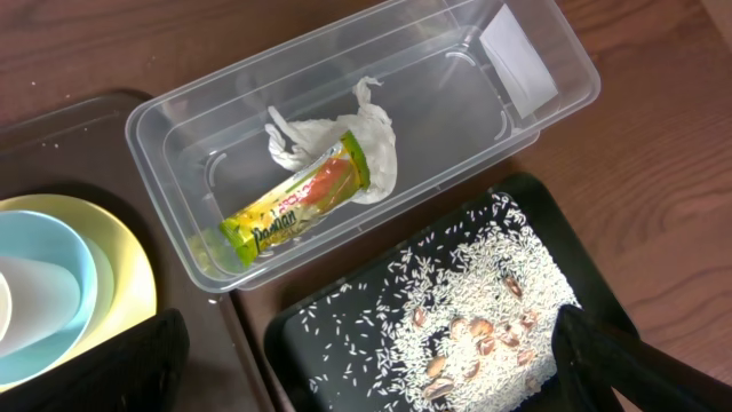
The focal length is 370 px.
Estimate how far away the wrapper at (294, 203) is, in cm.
30.5
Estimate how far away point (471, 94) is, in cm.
37.4
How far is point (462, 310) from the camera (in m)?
0.33
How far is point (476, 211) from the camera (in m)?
0.35
